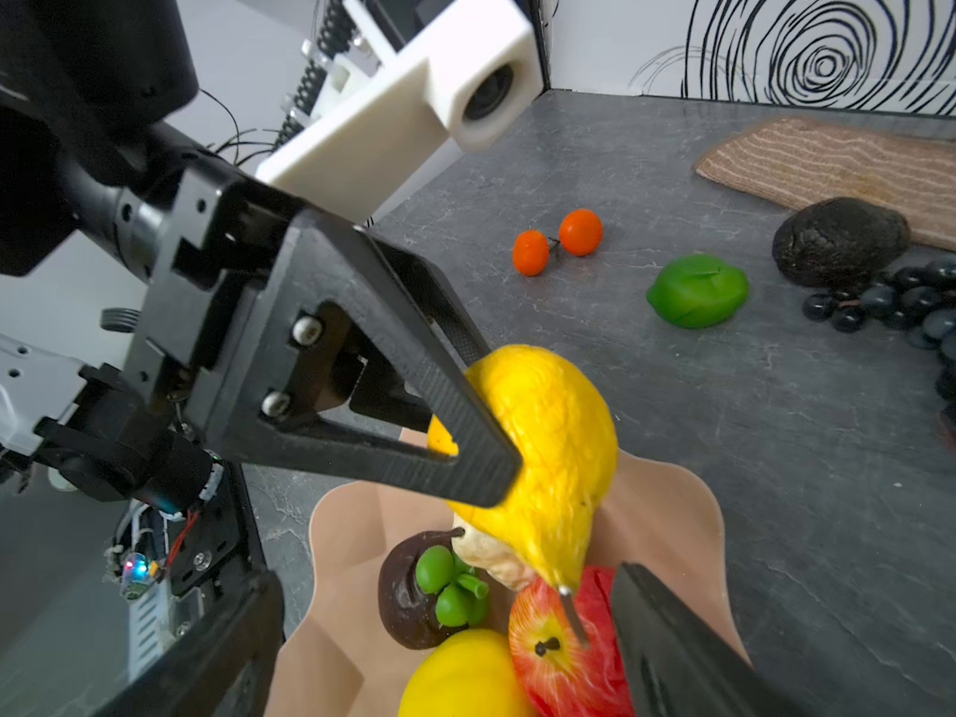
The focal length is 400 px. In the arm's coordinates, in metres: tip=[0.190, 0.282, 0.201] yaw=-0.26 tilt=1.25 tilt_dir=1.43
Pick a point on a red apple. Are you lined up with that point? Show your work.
Red apple: pixel (555, 652)
Going straight down, the gripper lands at: (531, 666)
Gap right in the picture ~ 0.011 m
Gap up in the picture ~ 0.004 m
Picture right, in the arm's axes = (cos(yaw), sin(yaw)) = (cos(-0.26), sin(-0.26)) = (0.966, -0.257)
Picture up, in the arm's axes = (-sin(yaw), cos(yaw)) = (0.257, 0.966)
Move = gap right * picture right + gap up * picture up = 0.011 * (0.966, -0.257) + 0.004 * (0.257, 0.966) = (0.012, 0.001) m
Goal = tip + move = (0.190, 0.282) + (0.012, 0.001) = (0.202, 0.283) m
Length of the move = sqrt(0.012**2 + 0.001**2) = 0.012 m
Lined up (within 0.02 m)? 0.012 < 0.02, so yes
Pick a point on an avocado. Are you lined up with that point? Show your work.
Avocado: pixel (842, 240)
Going straight down, the gripper lands at: (531, 666)
Gap right in the picture ~ 0.248 m
Gap up in the picture ~ 0.216 m
Picture right, in the arm's axes = (cos(yaw), sin(yaw)) = (cos(-0.26), sin(-0.26)) = (0.966, -0.257)
Picture up, in the arm's axes = (-sin(yaw), cos(yaw)) = (0.257, 0.966)
Move = gap right * picture right + gap up * picture up = 0.248 * (0.966, -0.257) + 0.216 * (0.257, 0.966) = (0.295, 0.145) m
Goal = tip + move = (0.190, 0.282) + (0.295, 0.145) = (0.485, 0.427) m
Length of the move = sqrt(0.295**2 + 0.145**2) = 0.329 m
Lined up (within 0.02 m)? 0.329 >= 0.02, so no
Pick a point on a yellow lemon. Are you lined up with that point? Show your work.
Yellow lemon: pixel (549, 434)
Going straight down, the gripper lands at: (531, 666)
Gap right in the picture ~ 0.032 m
Gap up in the picture ~ 0.028 m
Picture right, in the arm's axes = (cos(yaw), sin(yaw)) = (cos(-0.26), sin(-0.26)) = (0.966, -0.257)
Picture up, in the arm's axes = (-sin(yaw), cos(yaw)) = (0.257, 0.966)
Move = gap right * picture right + gap up * picture up = 0.032 * (0.966, -0.257) + 0.028 * (0.257, 0.966) = (0.038, 0.019) m
Goal = tip + move = (0.190, 0.282) + (0.038, 0.019) = (0.228, 0.301) m
Length of the move = sqrt(0.038**2 + 0.019**2) = 0.042 m
Lined up (within 0.02 m)? 0.042 >= 0.02, so no
